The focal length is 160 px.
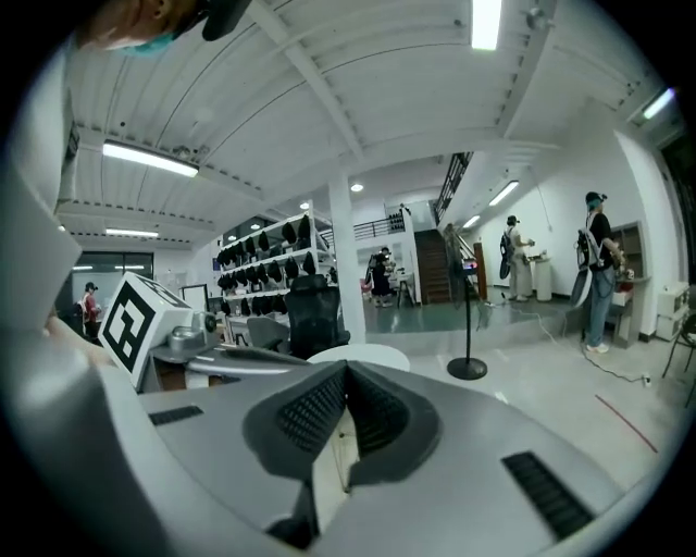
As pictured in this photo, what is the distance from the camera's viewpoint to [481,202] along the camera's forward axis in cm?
366.5

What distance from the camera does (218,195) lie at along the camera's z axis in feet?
7.55

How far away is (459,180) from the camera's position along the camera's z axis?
12.401ft

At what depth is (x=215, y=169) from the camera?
170.3 centimetres

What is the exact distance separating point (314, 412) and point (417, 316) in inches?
114.56

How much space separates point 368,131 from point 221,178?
7.148 feet

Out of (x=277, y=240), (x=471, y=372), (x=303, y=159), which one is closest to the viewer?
(x=471, y=372)

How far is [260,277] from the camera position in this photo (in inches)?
77.91

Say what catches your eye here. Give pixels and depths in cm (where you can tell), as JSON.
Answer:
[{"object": "pole stand", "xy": [468, 369], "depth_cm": 129.6}, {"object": "white ceiling", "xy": [273, 99]}]

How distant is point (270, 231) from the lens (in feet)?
6.48

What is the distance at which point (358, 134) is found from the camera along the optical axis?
1697mm

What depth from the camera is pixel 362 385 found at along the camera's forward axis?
0.09 metres

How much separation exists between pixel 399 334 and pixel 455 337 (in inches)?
27.22

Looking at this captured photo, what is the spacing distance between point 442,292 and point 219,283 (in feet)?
15.21

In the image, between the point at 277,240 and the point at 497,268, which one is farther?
the point at 497,268

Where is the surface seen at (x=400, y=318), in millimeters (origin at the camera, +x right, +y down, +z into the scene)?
(852, 653, 2707)

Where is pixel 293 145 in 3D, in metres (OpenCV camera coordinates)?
(-0.762, -1.780, 1.737)

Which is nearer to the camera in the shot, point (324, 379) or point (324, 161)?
point (324, 379)
